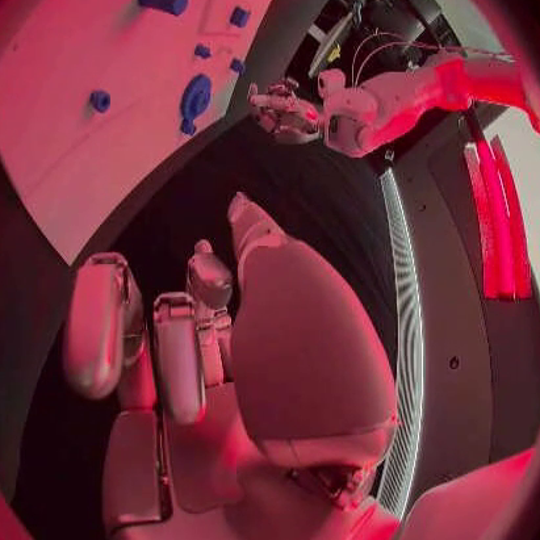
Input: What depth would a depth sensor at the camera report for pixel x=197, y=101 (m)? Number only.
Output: 0.198
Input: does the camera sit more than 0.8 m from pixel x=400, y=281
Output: Yes
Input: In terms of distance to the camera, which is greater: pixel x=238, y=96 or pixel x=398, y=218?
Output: pixel x=398, y=218
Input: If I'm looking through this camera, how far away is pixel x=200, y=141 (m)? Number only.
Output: 0.351
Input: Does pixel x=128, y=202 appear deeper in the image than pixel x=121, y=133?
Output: Yes
